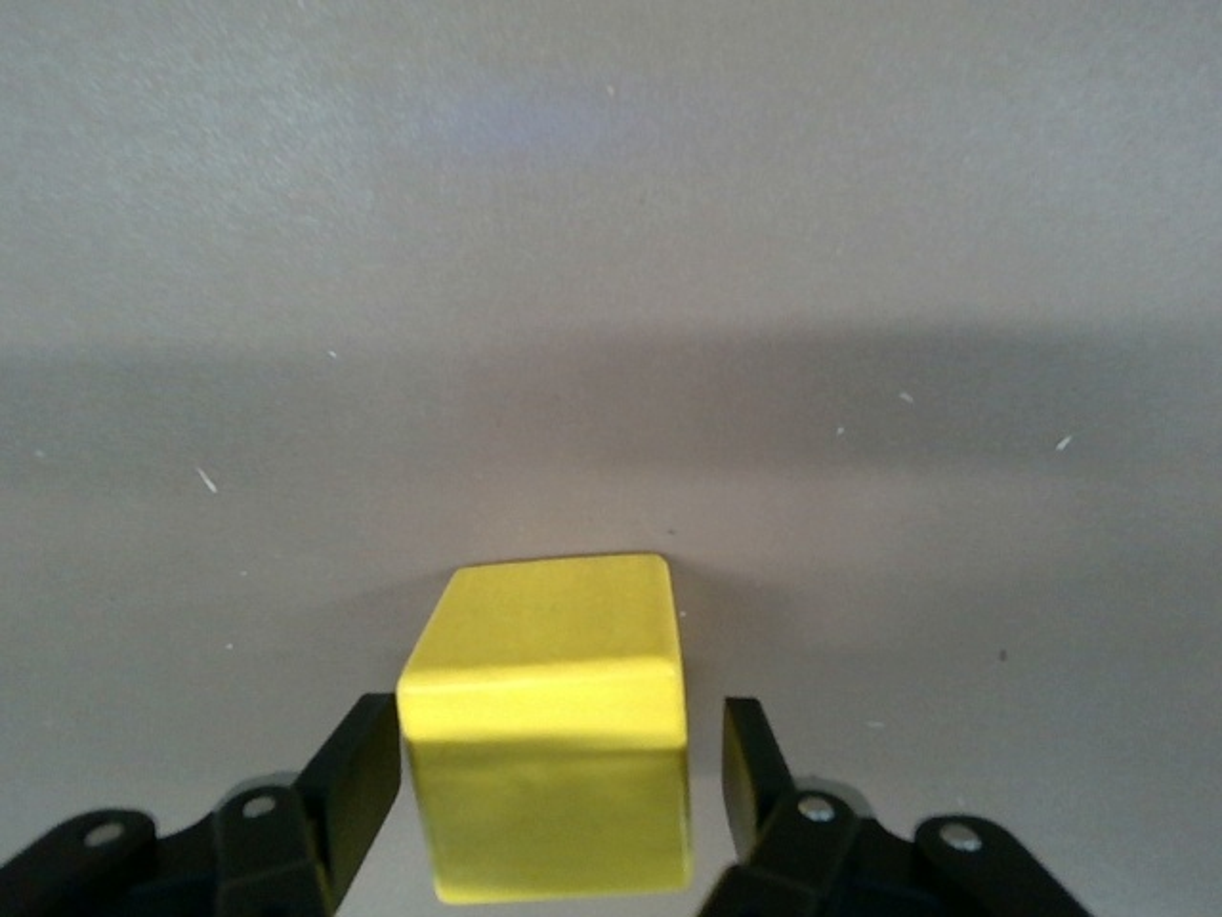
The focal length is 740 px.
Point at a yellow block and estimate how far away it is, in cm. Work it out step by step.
Pixel: (541, 686)
Edge pixels: (406, 738), (684, 719)
Span in the image = sqrt((684 - 406)^2 + (738 - 719)^2) = 279 px
Actual span: about 4.9 cm
Distance = focal length * actual span / span in the image = 740 * 4.9 / 279 = 13.0 cm
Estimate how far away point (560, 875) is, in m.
0.136
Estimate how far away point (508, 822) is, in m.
0.133
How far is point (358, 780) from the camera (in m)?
0.131
